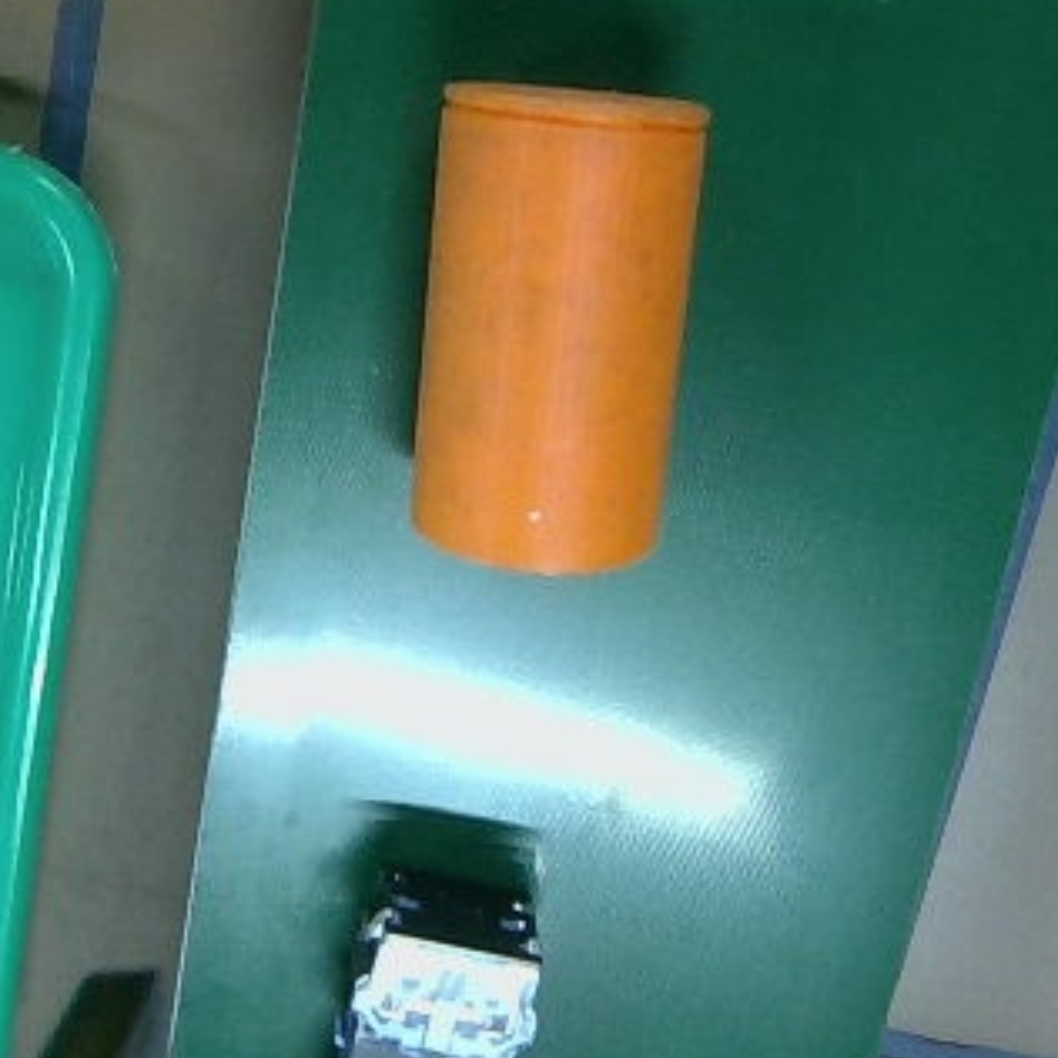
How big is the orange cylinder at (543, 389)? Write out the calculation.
Actual span ≈ 8.1 cm
Edges: (522, 570), (578, 91)
Apparent span = √((578 - 522)² + (570 - 91)²) = 482 px
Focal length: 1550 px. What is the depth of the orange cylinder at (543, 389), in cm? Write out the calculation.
Distance from the camera = focal length × actual span / apparent span = 1550 × 8.1 / 482 = 26.0 cm
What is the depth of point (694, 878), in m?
0.319
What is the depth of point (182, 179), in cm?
35.2
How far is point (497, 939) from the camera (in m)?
0.307
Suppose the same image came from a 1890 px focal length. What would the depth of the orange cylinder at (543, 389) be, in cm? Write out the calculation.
Distance from the camera = focal length × actual span / apparent span = 1890 × 8.1 / 482 = 31.8 cm
